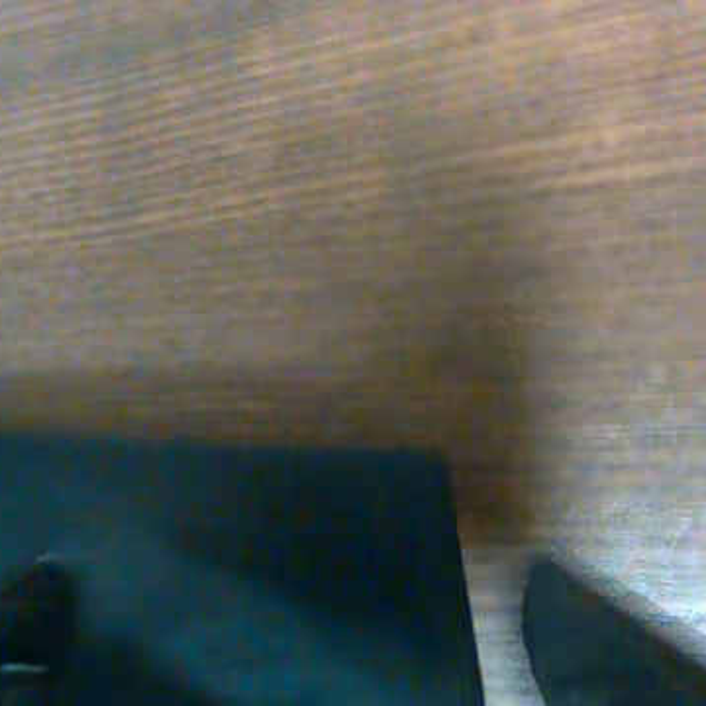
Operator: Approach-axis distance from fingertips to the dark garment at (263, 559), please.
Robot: 22mm in the pointing direction.
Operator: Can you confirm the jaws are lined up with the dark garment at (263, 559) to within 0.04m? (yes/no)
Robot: Yes
